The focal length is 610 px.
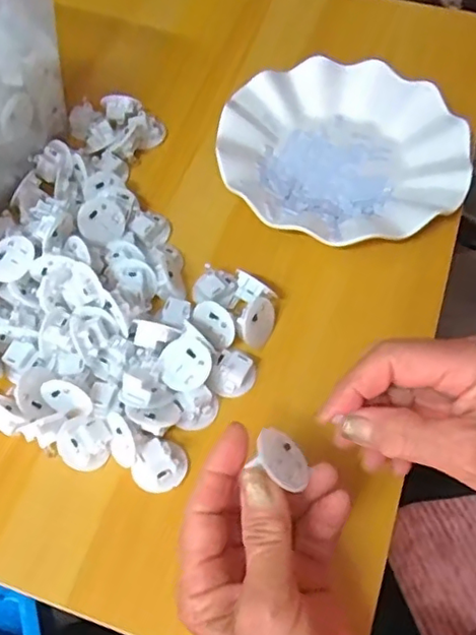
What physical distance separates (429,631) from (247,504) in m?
0.257

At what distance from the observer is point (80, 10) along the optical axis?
1.950ft

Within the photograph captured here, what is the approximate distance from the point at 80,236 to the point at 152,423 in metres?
0.148

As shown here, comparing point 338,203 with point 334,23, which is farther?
point 334,23

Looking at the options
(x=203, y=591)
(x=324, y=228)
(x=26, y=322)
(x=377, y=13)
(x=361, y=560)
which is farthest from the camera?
(x=377, y=13)

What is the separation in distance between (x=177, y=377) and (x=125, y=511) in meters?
0.086

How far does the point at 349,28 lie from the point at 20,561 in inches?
23.25

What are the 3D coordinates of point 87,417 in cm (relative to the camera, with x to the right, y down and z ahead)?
(-9.2, 6.1, 36.1)

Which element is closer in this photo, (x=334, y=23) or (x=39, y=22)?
(x=39, y=22)

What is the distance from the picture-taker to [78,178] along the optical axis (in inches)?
18.20

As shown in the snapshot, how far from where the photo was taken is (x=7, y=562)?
0.326 m

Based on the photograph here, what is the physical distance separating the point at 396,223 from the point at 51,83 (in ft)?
0.889

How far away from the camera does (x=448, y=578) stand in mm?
443

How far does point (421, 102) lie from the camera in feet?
1.678

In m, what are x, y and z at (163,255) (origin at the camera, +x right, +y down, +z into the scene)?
(-0.052, -0.041, 0.420)

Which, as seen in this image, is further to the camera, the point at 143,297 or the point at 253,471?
the point at 143,297

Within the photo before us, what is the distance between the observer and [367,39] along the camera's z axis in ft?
2.165

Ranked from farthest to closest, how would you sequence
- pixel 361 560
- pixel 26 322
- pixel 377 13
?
pixel 377 13 → pixel 26 322 → pixel 361 560

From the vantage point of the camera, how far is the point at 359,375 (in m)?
0.290

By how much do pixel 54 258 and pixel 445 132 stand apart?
1.033ft

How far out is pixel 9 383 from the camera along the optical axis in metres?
0.386

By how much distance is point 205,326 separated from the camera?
15.61 inches

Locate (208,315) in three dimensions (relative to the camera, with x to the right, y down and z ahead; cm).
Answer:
(-2.0, 0.0, 39.2)
